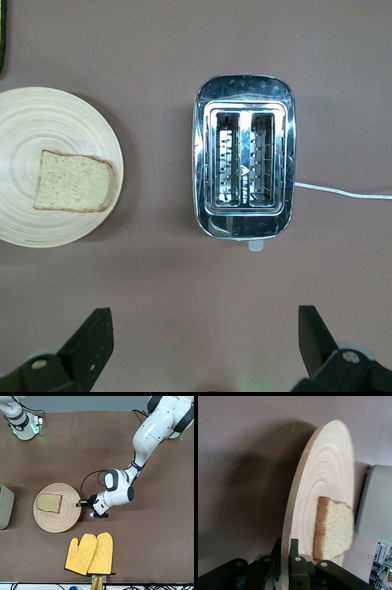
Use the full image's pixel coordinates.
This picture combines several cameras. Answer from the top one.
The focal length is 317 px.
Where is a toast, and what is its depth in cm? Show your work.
Location: (73, 180)
Endpoints: (38, 179), (115, 189)
Span in pixels = sqrt((115 - 38)^2 + (189 - 179)^2) = 78 px
True span ≈ 15.7 cm
Distance from the camera = focal length * true span / span in pixels = 317 * 15.7 / 78 = 63.8 cm
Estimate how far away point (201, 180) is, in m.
0.477
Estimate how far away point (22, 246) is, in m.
0.661
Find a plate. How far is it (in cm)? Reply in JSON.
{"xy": [11, 139], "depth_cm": 61.0}
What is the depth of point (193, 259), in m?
0.674
